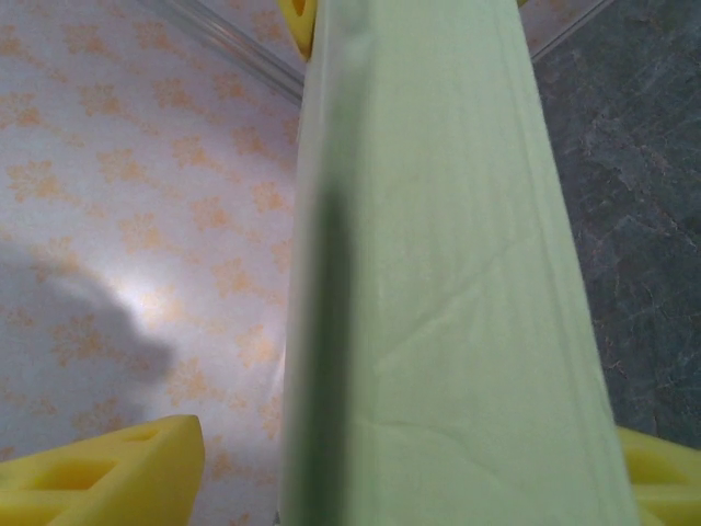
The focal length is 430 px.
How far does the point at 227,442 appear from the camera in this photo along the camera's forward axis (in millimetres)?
506

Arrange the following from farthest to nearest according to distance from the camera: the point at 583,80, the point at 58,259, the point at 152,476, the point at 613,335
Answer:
the point at 58,259, the point at 583,80, the point at 613,335, the point at 152,476

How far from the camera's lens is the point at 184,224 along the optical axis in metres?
0.57

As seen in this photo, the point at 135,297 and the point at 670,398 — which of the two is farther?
the point at 135,297

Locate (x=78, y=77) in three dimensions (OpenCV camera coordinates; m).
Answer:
(-0.348, -0.244, 0.557)

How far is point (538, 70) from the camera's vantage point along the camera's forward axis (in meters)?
0.47

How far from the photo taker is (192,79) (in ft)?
2.11

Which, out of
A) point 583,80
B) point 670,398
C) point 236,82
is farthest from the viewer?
point 236,82

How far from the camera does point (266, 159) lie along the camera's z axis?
0.67m

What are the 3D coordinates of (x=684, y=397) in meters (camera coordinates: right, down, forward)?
(0.170, 0.067, 0.214)

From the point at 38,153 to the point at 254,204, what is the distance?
26.6 cm

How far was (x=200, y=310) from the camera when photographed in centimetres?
54.2

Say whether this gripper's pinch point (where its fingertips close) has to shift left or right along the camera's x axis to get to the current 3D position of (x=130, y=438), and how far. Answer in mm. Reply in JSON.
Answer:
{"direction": "left", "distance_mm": 40}

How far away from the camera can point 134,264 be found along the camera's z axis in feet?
1.70

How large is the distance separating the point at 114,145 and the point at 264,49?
28.3 centimetres

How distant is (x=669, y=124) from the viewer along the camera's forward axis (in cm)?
29.7

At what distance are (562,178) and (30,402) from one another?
1.787ft

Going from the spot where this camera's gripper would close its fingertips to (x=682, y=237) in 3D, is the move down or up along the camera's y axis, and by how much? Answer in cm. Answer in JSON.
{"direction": "up", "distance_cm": 5.0}

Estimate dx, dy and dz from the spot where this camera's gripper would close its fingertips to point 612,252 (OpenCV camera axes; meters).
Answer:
(0.179, -0.042, 0.194)

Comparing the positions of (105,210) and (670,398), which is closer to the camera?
(670,398)

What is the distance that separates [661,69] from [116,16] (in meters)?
0.67

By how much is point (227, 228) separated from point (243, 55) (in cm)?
29.3

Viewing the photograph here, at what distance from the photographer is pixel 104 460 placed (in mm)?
71

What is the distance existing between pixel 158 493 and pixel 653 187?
330 millimetres

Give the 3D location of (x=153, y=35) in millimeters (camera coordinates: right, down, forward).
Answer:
(-284, -339, 634)

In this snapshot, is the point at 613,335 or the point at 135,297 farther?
the point at 135,297

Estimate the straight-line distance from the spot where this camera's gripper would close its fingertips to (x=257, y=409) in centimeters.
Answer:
48.0
